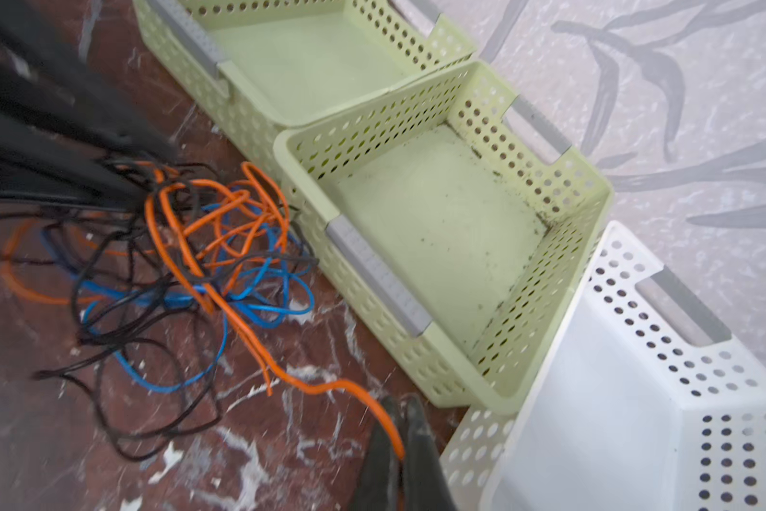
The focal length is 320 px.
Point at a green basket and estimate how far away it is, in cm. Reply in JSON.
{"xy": [451, 228], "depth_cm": 33.9}
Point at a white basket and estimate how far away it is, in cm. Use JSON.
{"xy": [655, 423], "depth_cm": 31.8}
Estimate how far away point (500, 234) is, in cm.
36.4
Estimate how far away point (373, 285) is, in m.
0.187
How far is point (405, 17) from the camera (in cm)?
42.3
